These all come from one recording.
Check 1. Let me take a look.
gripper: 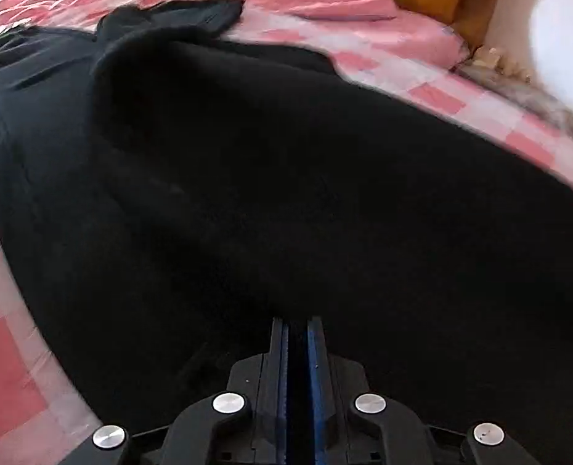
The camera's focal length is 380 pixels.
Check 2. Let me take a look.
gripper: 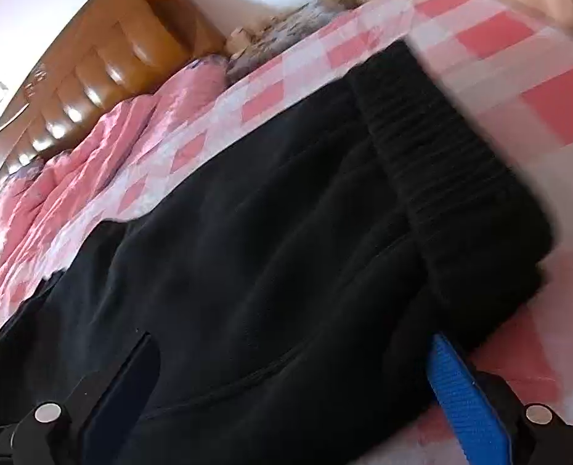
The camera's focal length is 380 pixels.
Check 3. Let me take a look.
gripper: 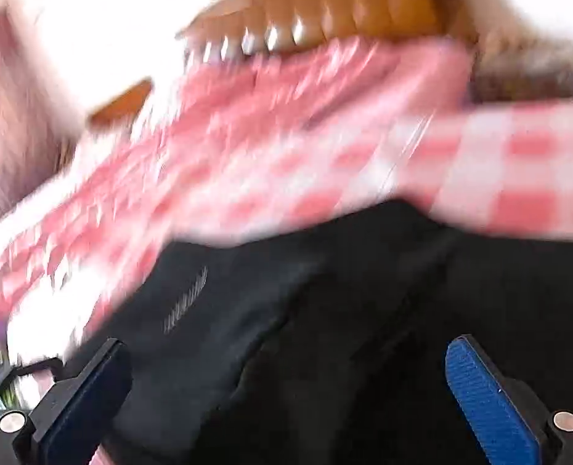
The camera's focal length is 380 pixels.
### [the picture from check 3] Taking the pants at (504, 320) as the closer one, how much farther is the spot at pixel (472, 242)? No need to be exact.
It's 6 cm deeper.

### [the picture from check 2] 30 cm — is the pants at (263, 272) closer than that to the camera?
yes

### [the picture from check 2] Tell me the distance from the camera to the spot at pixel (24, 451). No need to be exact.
It's about 5 cm away.

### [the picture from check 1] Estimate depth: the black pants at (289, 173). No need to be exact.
It's roughly 21 cm from the lens.

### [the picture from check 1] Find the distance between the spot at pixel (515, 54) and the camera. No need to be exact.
It's 135 cm away.

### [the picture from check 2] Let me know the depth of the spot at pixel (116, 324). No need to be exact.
29 cm from the camera.

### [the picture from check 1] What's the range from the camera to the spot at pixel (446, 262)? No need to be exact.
18 cm or so.

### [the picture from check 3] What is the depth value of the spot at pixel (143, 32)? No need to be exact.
I'd say 244 cm.

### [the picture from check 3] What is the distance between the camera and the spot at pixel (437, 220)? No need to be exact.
Roughly 30 cm.

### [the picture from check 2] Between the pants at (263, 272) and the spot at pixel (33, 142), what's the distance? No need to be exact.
I'd say 222 cm.

